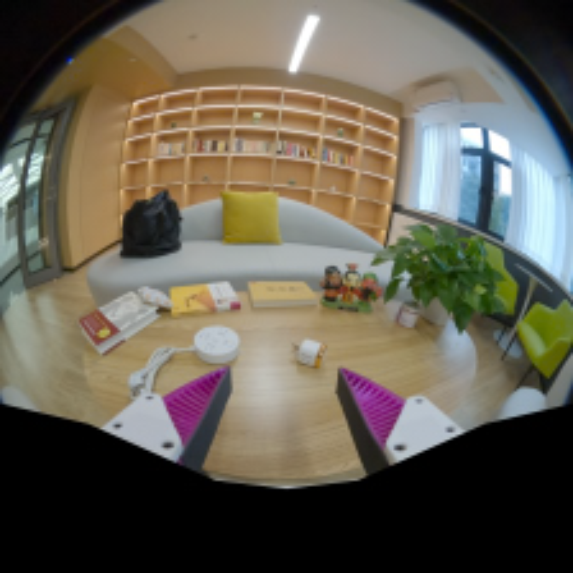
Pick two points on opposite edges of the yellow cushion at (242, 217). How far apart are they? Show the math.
Real size: about 35.7 cm
Endpoints: (223, 217), (277, 217)
Apparent size = 277 - 223 = 54 px
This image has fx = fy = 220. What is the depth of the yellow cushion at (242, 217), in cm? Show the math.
Depth = focal length * real size / apparent size = 220 * 35.7 / 54 = 145.4 cm
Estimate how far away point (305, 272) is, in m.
1.12
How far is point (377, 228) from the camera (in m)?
3.19
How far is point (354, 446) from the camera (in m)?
0.28
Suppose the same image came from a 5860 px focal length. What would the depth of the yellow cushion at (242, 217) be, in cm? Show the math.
Depth = focal length * real size / apparent size = 5860 * 35.7 / 54 = 3874.1 cm
